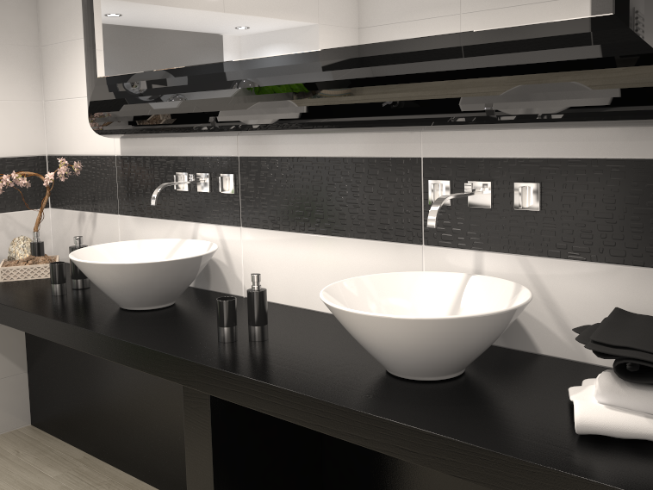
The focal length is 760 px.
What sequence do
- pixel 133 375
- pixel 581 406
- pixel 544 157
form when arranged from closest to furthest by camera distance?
pixel 581 406, pixel 544 157, pixel 133 375

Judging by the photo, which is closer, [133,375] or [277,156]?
[277,156]

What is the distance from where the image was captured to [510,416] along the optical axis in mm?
1759

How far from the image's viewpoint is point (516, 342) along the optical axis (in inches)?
88.8

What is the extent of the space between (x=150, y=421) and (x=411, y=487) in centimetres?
135

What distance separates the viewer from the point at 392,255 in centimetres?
251

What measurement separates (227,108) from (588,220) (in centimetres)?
125

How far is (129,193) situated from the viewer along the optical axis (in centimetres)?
348

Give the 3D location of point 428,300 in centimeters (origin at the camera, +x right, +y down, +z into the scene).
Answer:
(30, 16, 228)

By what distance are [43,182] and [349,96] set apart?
2.29m

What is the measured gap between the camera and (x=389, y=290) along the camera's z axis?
229 cm

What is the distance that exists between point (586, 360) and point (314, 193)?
1075mm

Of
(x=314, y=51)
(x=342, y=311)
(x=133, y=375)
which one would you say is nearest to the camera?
(x=342, y=311)

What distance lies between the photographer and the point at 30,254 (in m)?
3.61

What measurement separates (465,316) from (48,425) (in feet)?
9.22

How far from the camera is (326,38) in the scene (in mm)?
2239

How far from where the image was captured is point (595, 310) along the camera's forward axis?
2.08 m

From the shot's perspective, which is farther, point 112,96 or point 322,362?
point 112,96

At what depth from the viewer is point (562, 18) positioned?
1760 mm

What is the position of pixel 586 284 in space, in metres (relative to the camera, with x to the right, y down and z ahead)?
(0.70, 0.11, 2.09)

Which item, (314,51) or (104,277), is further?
(104,277)

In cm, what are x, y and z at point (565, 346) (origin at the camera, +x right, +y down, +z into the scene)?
(66, 28, 216)

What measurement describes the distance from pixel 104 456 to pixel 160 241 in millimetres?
1108
